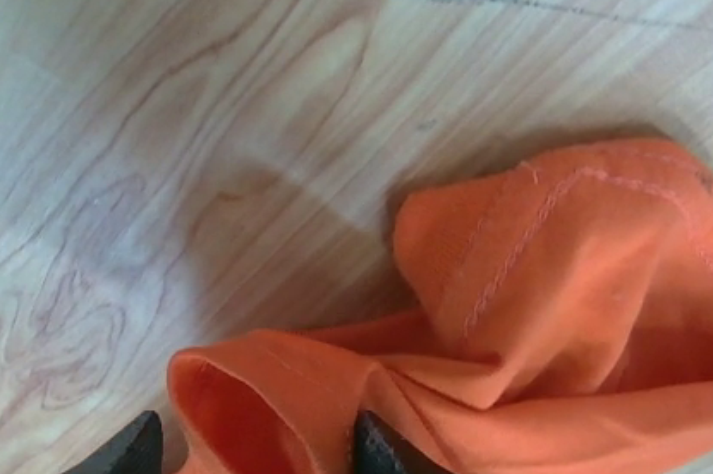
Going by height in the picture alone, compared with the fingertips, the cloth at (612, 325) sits higher.
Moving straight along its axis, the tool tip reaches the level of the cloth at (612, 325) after 1.3 cm.
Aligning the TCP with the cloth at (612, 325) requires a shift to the right.
